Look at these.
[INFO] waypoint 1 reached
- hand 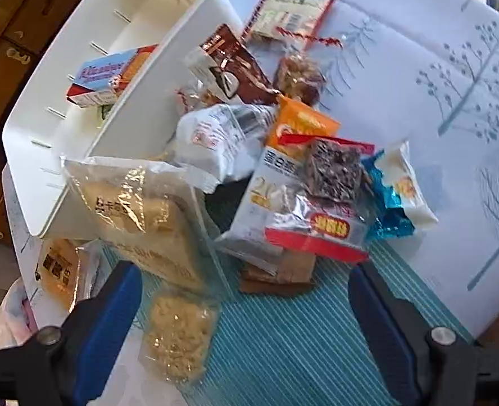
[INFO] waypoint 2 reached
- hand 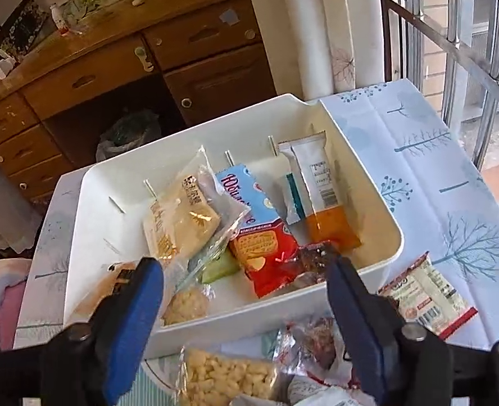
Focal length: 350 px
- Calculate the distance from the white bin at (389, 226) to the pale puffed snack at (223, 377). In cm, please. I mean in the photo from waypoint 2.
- Around 19.7 centimetres.
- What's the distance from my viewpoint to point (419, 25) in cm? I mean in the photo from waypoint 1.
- It's roughly 25.3 centimetres from the lens.
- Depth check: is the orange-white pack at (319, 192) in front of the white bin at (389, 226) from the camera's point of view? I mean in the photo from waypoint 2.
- No
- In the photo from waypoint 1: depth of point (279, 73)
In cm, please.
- Its depth is about 26.9 centimetres.
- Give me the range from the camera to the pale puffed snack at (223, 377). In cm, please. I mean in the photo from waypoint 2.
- Depth: 28.0 centimetres.
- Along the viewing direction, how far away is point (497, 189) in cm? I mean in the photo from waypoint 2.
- About 116.2 centimetres.
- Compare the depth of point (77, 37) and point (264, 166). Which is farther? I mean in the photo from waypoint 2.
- Point (77, 37).
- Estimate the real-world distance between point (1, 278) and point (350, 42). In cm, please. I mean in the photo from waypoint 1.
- My estimate is 166.2 centimetres.
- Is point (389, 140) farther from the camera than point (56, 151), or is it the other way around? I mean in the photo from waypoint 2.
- My answer is point (56, 151).
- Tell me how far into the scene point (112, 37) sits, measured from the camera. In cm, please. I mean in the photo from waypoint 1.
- 44.8 centimetres from the camera.
